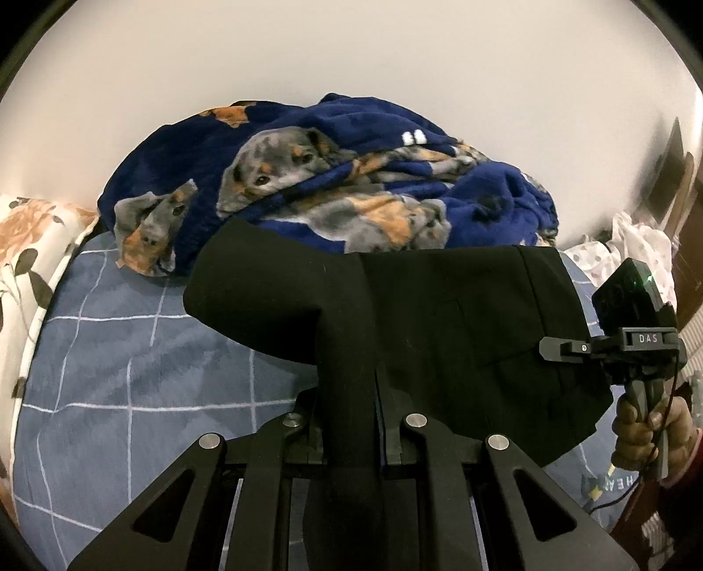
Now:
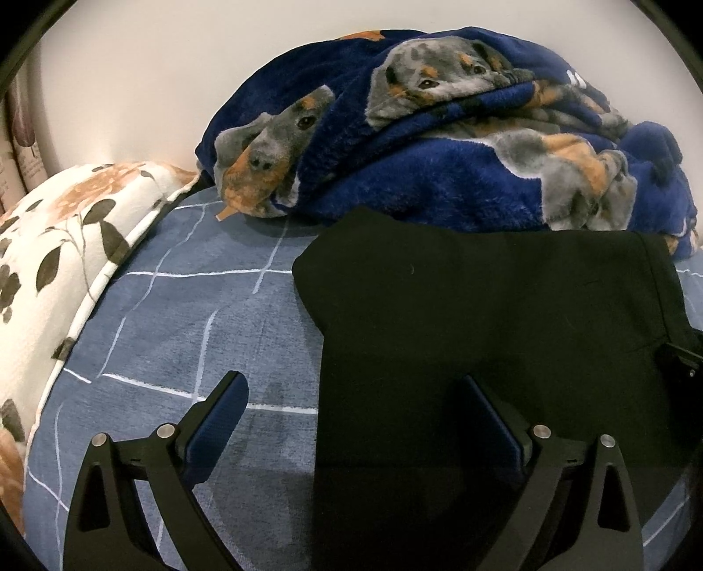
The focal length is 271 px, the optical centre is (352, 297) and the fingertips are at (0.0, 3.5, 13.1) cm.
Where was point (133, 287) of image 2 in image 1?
[64, 329]
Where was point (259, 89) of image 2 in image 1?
[146, 165]
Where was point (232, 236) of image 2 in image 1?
[131, 285]
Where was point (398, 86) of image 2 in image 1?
[240, 184]
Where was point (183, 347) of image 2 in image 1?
[117, 377]
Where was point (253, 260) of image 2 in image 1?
[149, 307]
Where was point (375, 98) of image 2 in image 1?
[224, 194]
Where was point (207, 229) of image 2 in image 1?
[111, 276]
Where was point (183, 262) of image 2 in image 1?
[99, 307]
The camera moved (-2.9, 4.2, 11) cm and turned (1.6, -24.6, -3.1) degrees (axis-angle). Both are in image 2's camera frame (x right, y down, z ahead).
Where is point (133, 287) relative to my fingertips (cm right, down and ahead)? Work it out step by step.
Same point in image 1: (64, 329)
Lens distortion: too large to triangulate
Estimated depth ≈ 20.5 cm
Right of the camera ≈ -21.9 cm
Down from the camera ≈ -1.0 cm
From the fingertips = (right, down, depth) - fingertips = (-21.9, -1.0, 20.5) - (0.0, 3.5, 13.1) = (-21.9, -4.5, 7.4) cm
Would the fingertips close on that exact spot? no
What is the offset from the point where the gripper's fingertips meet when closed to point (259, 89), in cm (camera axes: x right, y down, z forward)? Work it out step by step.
Same point in image 1: (146, 165)
Lens distortion: too large to triangulate
Estimated depth ≈ 19.2 cm
Right of the camera ≈ -8.9 cm
Down from the camera ≈ -20.0 cm
From the fingertips = (right, down, depth) - fingertips = (-8.9, -20.0, 19.2) - (0.0, 3.5, 13.1) = (-8.9, -23.5, 6.1) cm
Would the fingertips close on that exact spot? no
